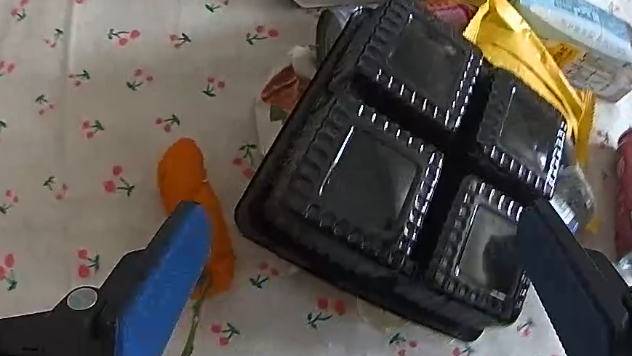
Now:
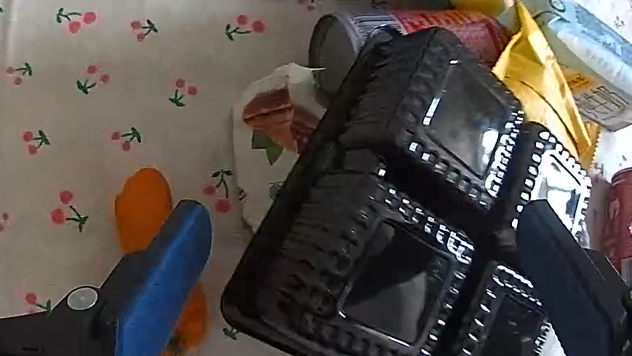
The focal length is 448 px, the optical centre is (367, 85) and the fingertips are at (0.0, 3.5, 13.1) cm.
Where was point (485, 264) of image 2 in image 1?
[460, 178]
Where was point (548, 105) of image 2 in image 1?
[522, 63]
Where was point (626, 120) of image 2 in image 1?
[622, 87]
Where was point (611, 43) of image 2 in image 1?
[587, 13]
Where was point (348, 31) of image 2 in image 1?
[337, 18]
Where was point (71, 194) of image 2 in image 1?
[121, 168]
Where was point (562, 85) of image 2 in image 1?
[544, 54]
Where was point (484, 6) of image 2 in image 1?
out of view
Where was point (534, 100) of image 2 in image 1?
[504, 57]
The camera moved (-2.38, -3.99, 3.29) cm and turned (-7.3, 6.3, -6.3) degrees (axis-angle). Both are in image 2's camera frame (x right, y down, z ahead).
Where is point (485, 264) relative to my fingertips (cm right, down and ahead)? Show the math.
Match in image 1: (460, 178)
Lens distortion: too large to triangulate
Depth by eye ≈ 12.0 cm
Right of the camera ≈ 3.4 cm
Down from the camera ≈ 5.2 cm
Offset = (right, down, depth) − fingertips = (3.4, 5.2, 12.0) − (0.0, 3.5, 13.1) = (3.4, 1.7, -1.1) cm
Between the fingers? maybe
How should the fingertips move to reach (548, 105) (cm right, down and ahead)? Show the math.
Match in image 1: (522, 63)
Lens distortion: small
Without the rotation = (522, 63) rotated by (7.3, -6.3, 6.3) degrees = (475, 21)
Disparity in y = 21 − 105 = -84 px
Pixels from centre = 21 − 85 = -64 px
Depth = (focal length × move down − pixels from centre × move ahead) / disparity = (448 × (-3.99) − (-64) × 3.29) / (-84) = (-1787.52 − (-210.56)) / (-84) = -1576.96 / (-84) = 18.8 cm
Right of the camera ≈ 8.0 cm
Down from the camera ≈ 0.9 cm
Offset = (right, down, depth) − fingertips = (8.0, 0.9, 18.8) − (0.0, 3.5, 13.1) = (8.0, -2.6, 5.7) cm
Between the fingers? no
